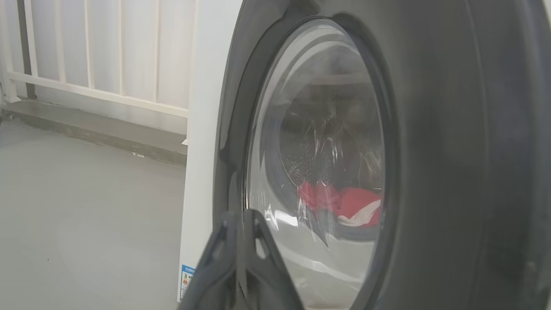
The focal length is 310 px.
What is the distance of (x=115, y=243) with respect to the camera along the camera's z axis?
34.82 inches

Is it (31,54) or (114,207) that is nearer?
(114,207)

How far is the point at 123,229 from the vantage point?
3.153ft

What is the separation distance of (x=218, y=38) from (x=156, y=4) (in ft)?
3.870

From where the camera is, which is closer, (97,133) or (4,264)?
(4,264)

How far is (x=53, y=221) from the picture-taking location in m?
0.928

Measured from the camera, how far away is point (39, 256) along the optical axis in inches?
30.20

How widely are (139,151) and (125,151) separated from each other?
123mm

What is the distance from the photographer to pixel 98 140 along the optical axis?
1.558 meters

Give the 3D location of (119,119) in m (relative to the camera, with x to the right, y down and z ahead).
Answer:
(-0.880, -0.202, 1.681)

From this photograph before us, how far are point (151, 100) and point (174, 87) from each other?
0.154 meters

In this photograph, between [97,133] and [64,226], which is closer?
[64,226]

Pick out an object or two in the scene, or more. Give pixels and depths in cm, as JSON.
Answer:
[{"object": "white railing", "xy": [89, 24], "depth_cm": 151.9}]

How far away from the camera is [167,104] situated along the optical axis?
5.192 feet

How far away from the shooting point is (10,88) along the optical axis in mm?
1679

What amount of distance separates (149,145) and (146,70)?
0.386 metres

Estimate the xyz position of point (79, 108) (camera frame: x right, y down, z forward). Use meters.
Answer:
(-1.145, -0.279, 1.715)

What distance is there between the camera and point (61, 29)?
1.557 metres
